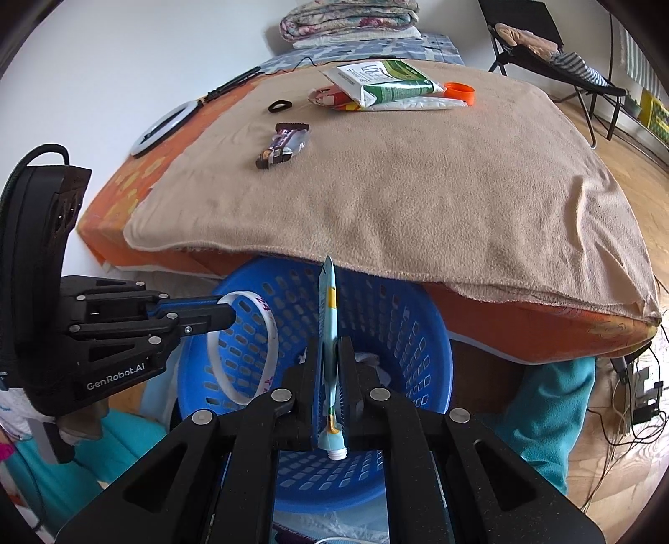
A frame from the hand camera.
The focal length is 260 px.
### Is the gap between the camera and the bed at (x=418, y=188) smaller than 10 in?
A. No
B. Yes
B

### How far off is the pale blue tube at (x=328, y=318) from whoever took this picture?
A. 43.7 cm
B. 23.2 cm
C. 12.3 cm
C

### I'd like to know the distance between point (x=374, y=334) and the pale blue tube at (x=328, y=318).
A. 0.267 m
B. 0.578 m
A

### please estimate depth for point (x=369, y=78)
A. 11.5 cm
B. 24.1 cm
B

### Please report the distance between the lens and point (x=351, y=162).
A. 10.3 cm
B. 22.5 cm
B

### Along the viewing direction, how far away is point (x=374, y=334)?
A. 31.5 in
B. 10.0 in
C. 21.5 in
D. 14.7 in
D

